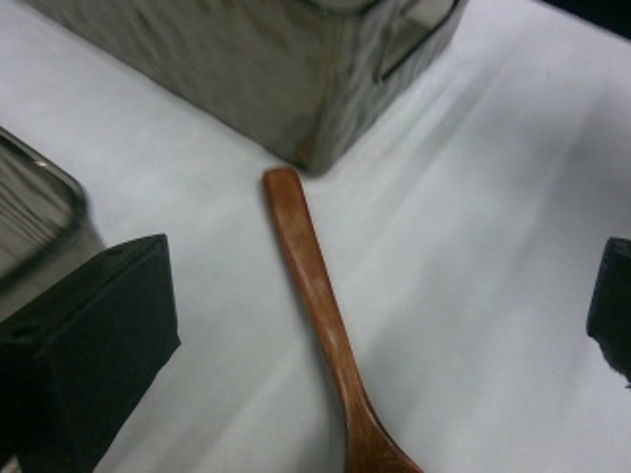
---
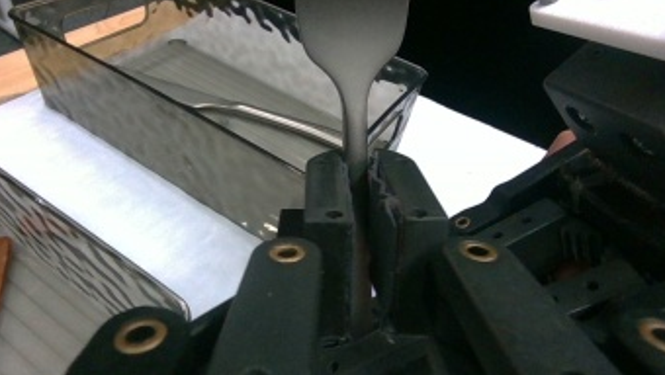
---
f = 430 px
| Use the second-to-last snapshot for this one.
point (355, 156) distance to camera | 20 cm |
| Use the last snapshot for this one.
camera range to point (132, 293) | 19 cm |
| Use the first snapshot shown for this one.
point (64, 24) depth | 22 cm |
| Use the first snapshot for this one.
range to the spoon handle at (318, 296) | 15 cm |
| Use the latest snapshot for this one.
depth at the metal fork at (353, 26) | 10 cm |
